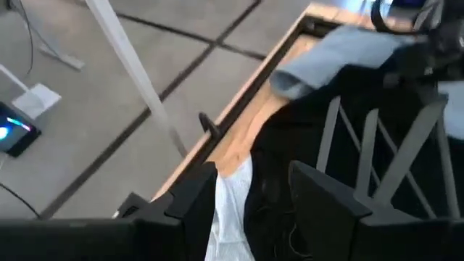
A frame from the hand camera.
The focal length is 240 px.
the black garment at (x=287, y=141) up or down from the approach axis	Down
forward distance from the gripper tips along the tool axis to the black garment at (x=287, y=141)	367 mm
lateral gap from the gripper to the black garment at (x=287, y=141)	Right 102 mm
